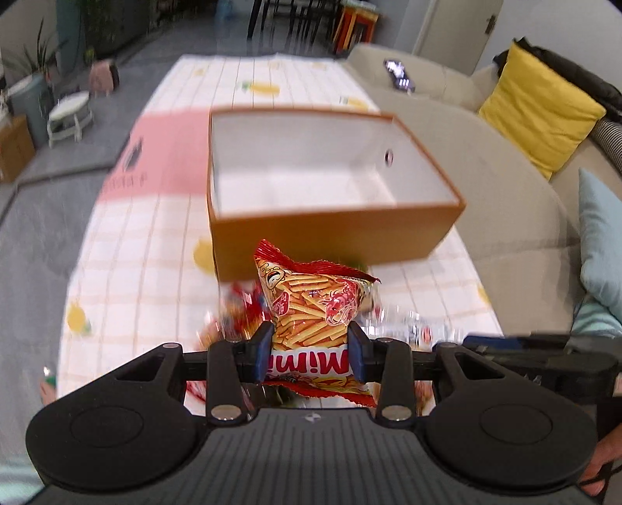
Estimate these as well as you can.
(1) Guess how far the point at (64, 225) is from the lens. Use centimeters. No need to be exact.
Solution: 76 cm
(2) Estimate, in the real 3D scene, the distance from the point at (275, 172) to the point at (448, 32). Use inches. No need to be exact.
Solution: 106 in
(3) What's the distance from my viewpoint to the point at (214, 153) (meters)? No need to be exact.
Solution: 0.40 m
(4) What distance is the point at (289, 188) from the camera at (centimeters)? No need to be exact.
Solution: 44 cm
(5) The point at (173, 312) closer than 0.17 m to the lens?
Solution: No
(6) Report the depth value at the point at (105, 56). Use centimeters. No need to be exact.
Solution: 175 cm
